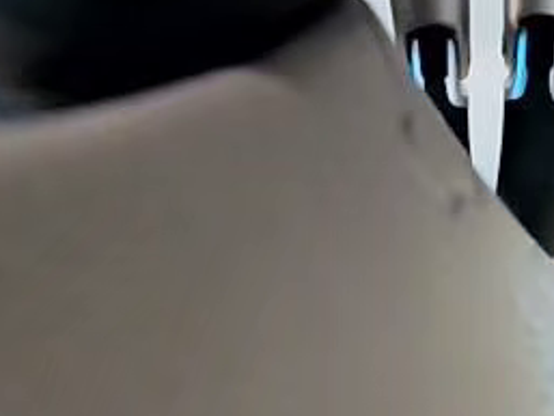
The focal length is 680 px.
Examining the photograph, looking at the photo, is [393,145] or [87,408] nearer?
[87,408]

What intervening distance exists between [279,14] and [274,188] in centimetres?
1.9

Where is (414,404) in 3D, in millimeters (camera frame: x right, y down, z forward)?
(16, 22, 75)

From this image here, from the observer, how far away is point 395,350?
0.076 meters

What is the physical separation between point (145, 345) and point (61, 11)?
37mm

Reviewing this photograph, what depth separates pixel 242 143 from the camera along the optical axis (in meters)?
0.079

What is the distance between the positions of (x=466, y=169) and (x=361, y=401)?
1.50 inches

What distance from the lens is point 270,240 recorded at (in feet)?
0.251

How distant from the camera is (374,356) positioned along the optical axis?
0.075m

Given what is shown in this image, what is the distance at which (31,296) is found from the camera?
69 mm

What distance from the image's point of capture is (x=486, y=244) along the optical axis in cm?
8.8

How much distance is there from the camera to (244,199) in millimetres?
77

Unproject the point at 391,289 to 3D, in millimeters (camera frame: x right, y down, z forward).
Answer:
(14, 10, 80)

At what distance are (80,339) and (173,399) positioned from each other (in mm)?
10

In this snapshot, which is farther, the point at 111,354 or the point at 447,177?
the point at 447,177

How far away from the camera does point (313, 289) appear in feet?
0.250

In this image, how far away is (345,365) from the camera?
0.243ft

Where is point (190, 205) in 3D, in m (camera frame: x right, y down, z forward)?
(-0.009, 0.000, 0.076)

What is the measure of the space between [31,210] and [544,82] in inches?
4.34
